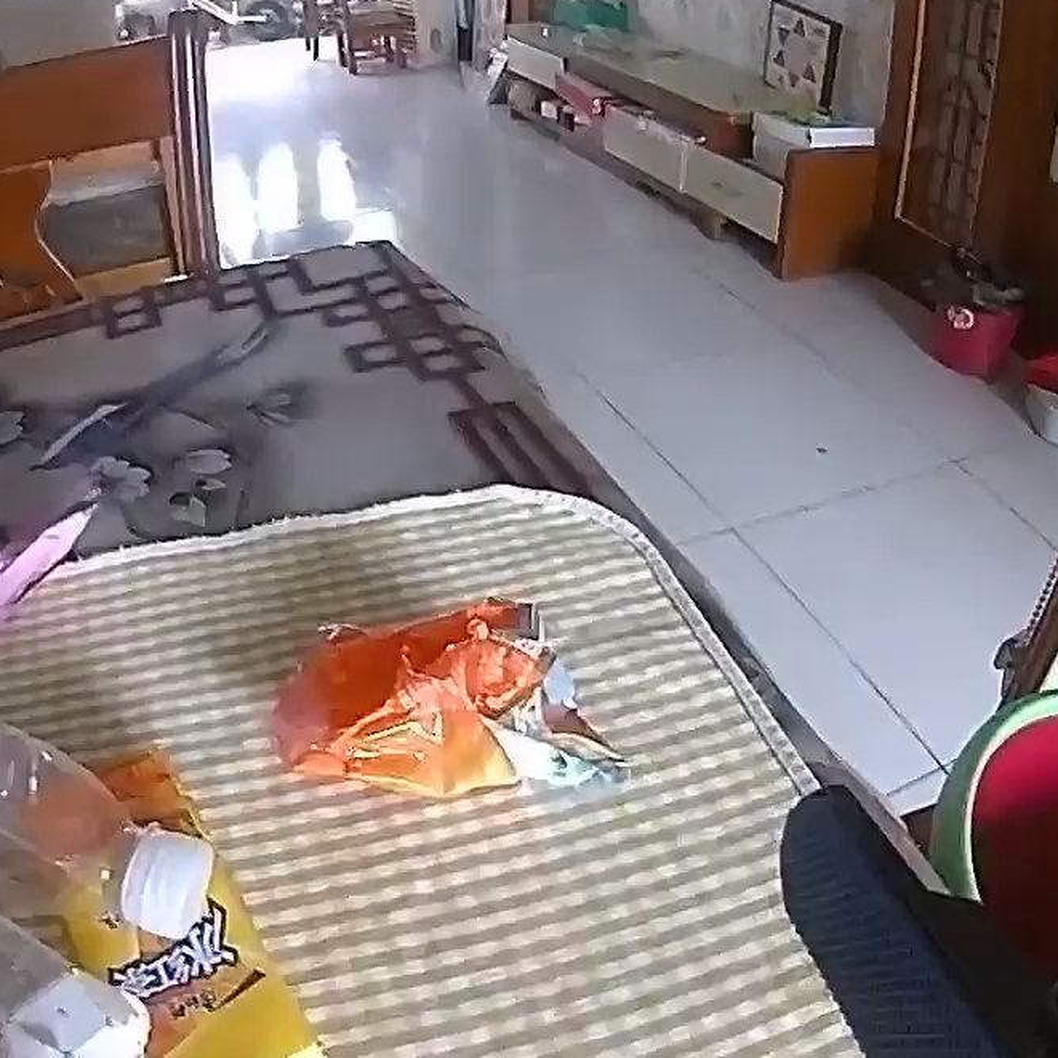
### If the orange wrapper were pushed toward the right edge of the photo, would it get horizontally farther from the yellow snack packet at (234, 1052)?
Yes.

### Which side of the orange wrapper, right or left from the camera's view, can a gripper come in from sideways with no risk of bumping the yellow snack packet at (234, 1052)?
Right.

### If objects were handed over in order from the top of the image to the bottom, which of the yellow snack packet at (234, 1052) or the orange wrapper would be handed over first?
The orange wrapper.

